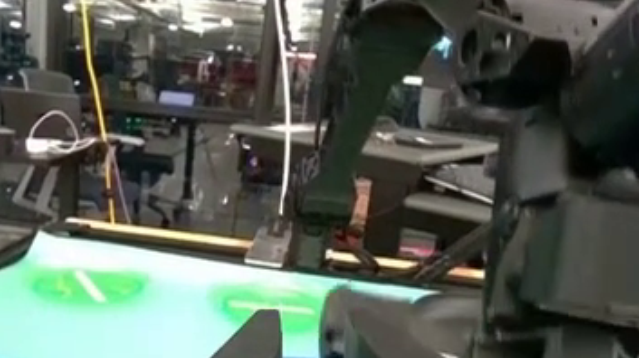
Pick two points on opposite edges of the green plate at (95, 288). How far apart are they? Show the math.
Actual size: about 12.3 cm
Opposite edges: (31, 285), (143, 290)
Size in pixels = sqrt((143 - 31)^2 + (290 - 285)^2) = 112 px
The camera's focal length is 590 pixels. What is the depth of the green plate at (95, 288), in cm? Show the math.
Depth = focal length * actual size / size in pixels = 590 * 12.3 / 112 = 64.8 cm
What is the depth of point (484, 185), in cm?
114.7
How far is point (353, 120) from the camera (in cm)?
60.1
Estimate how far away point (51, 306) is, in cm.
60.2
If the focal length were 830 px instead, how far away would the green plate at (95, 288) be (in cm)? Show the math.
Depth = focal length * actual size / size in pixels = 830 * 12.3 / 112 = 91.2 cm
